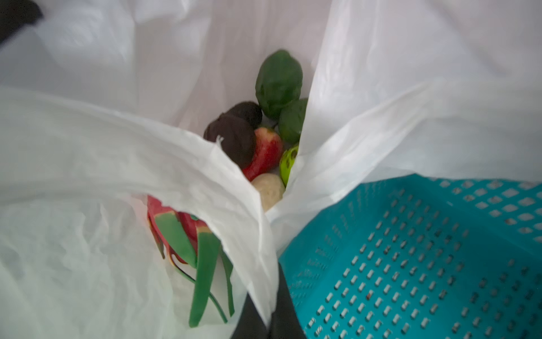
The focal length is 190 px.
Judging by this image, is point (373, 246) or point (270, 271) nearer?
point (270, 271)

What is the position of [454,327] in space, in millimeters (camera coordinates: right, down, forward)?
(167, 137, 171)

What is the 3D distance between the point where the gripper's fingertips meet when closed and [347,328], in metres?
0.16

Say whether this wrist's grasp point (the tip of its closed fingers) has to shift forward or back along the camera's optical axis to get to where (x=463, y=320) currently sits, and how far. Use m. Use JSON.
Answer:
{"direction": "forward", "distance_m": 0.077}

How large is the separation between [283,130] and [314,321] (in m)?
0.20

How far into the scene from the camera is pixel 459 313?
0.568ft

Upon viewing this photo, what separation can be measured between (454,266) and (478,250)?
2.8cm

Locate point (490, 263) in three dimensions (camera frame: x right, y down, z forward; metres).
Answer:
(0.210, 0.087, 0.179)

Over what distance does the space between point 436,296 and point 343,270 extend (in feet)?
0.27

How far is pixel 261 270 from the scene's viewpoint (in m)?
0.08

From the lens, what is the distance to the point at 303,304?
200mm

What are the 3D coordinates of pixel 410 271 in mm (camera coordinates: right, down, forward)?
(144, 102, 193)

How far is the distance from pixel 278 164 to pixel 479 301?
22.6 cm

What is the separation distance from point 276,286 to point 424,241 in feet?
0.67

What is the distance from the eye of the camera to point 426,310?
0.590 feet

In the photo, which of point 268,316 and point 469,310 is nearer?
point 268,316

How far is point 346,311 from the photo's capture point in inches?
7.65

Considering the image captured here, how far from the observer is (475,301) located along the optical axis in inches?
6.82

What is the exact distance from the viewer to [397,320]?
18.3 centimetres

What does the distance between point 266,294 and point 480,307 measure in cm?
23.0

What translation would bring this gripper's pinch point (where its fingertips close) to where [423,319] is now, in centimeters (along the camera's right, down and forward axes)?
(14.7, 8.6, 8.4)

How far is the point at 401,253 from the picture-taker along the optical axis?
0.657ft

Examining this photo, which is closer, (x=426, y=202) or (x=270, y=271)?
(x=270, y=271)

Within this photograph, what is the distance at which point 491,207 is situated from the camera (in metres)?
0.18
